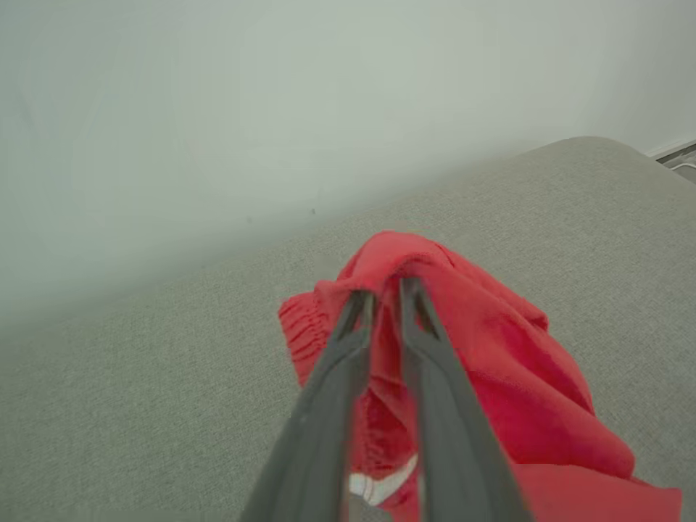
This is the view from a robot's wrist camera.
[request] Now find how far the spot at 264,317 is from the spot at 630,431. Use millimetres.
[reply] 281 mm
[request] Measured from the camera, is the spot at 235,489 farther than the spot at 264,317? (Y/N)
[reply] N
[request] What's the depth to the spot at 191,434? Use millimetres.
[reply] 242 mm
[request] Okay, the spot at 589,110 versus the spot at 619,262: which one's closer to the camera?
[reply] the spot at 619,262
